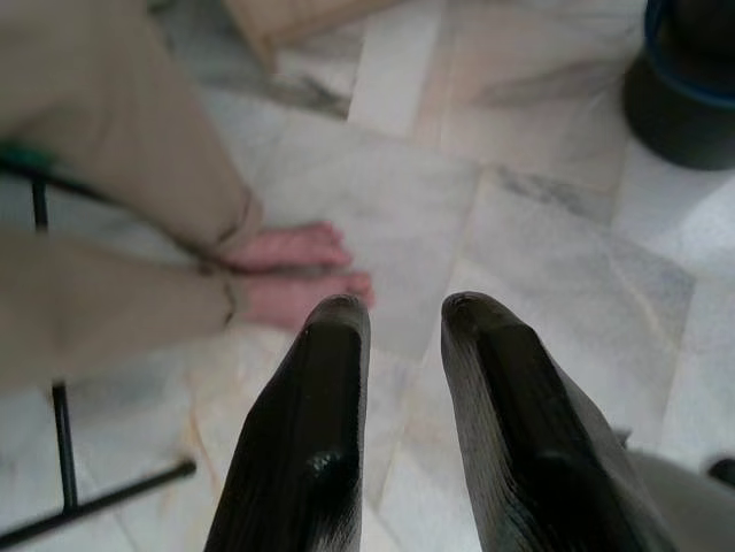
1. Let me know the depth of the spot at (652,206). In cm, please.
69.1 centimetres
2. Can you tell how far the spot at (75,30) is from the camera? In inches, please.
10.5 inches
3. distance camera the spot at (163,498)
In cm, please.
72.9 centimetres
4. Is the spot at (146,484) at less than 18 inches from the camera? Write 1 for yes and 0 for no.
0
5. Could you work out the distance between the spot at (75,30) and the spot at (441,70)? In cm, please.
62.4 centimetres
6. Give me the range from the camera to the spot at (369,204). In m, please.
0.747 metres
